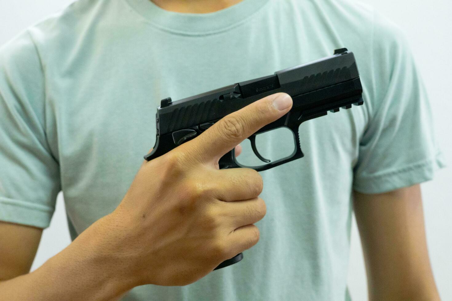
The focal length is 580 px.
I need the actual distance from the trigger at (255, 149) to the black pistol at (225, 100), not the on-screen one. (Unit: inches) Leave out the unit.
=> 2.0
